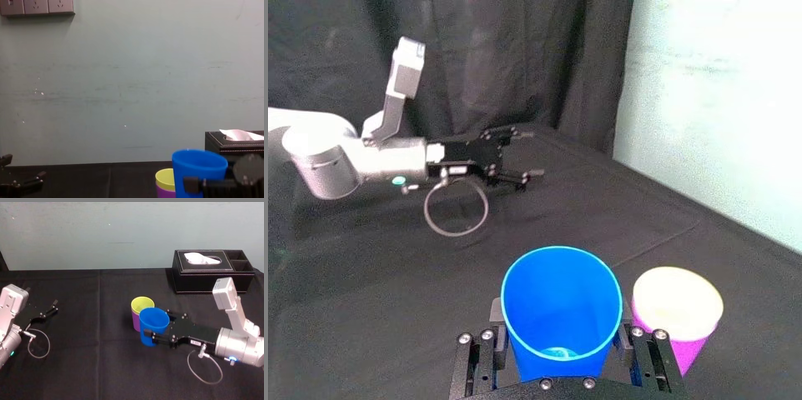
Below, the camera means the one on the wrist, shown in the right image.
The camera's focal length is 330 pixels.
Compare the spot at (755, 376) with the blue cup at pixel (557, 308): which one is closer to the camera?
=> The blue cup at pixel (557, 308) is closer.
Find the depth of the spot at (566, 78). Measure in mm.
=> 874 mm, roughly.
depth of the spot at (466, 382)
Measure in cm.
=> It's roughly 13.6 cm from the lens.
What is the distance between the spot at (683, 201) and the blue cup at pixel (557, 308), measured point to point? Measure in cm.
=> My estimate is 43.3 cm.
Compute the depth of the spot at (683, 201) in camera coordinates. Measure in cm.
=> The spot at (683, 201) sits about 55.2 cm away.
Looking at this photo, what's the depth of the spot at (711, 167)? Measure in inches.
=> 31.4 in, roughly.
